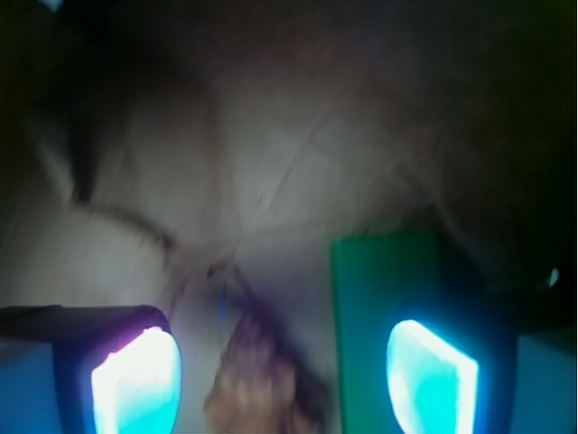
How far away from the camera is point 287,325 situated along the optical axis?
4.00 inches

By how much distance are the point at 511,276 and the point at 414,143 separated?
0.057 m

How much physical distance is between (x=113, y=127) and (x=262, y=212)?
2.32 inches

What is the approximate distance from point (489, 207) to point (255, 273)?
8.3 cm

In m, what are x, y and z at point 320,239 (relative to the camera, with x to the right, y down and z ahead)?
(0.016, 0.006, 0.102)

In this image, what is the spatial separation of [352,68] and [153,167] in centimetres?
7.4

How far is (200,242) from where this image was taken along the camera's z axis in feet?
0.336

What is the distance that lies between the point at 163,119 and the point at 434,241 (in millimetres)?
96

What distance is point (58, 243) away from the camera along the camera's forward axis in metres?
0.105

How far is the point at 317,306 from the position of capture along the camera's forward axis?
0.101m

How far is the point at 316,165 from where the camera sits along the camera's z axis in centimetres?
10.2

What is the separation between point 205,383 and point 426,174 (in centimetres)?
10.5

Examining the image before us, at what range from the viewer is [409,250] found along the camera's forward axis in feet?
0.285

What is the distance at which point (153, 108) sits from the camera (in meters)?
0.100

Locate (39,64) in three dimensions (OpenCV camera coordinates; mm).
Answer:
(-85, -56, 98)

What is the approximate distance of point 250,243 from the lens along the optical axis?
0.103 m

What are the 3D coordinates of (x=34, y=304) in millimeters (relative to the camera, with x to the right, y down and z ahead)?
(-91, 32, 106)

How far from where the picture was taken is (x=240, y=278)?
0.103m
